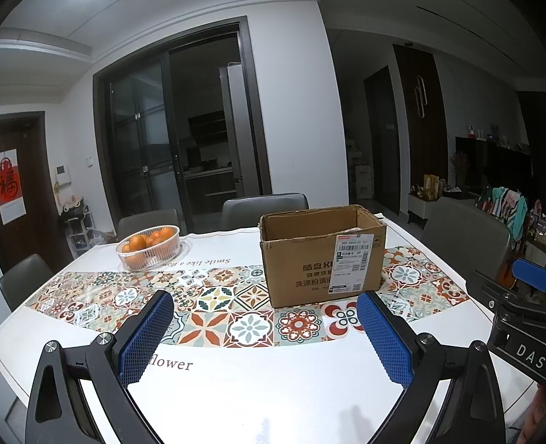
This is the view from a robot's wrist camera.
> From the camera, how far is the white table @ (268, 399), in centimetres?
About 23.5 centimetres
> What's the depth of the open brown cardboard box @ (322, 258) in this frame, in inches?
About 15.2 inches
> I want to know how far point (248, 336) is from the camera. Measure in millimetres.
About 360 millimetres
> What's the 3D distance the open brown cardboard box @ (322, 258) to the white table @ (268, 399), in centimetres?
About 25.2 centimetres
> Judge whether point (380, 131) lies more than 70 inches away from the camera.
Yes
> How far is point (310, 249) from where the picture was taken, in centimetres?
About 37.9 centimetres
